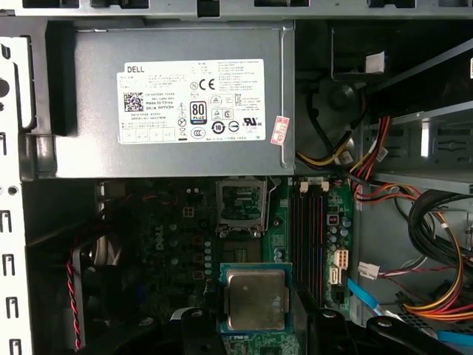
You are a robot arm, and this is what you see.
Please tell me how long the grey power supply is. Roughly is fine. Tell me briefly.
I'd guess 12 centimeters.
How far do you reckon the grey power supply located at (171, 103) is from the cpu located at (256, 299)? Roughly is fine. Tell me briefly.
Close to 11 centimeters.
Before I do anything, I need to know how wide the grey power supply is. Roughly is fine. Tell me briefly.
I'd say 8 centimeters.
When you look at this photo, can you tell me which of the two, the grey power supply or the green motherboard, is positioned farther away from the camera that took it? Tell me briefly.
Probably the green motherboard.
